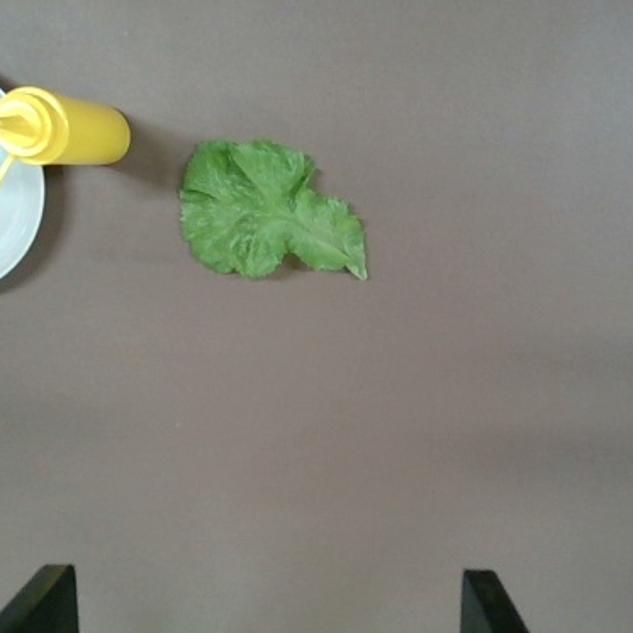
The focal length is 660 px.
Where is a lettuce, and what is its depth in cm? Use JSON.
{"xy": [268, 212], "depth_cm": 54.6}
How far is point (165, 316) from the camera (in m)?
0.585
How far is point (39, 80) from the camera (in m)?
0.537
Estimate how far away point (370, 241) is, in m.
0.559
